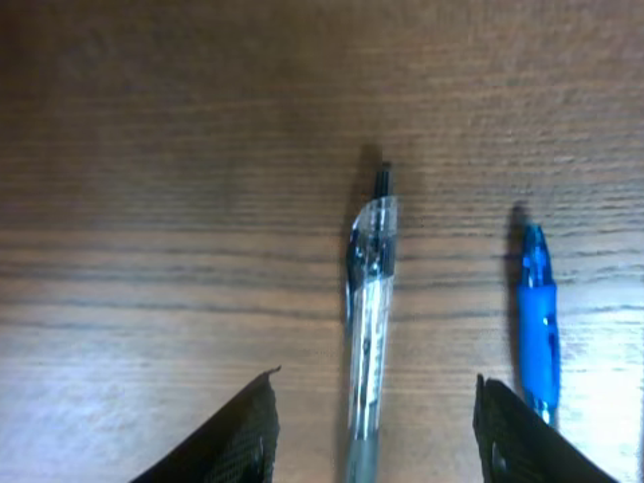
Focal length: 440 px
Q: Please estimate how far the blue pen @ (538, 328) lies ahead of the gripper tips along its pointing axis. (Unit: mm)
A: Looking down the gripper's axis, the fingertips are behind the blue pen @ (538, 328) by 34 millimeters.
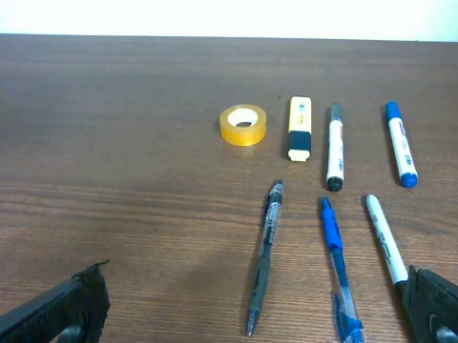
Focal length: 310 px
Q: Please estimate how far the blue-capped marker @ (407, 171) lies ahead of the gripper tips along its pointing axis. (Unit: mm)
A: Looking down the gripper's axis, the fingertips are behind the blue-capped marker @ (407, 171) by 200 millimeters.
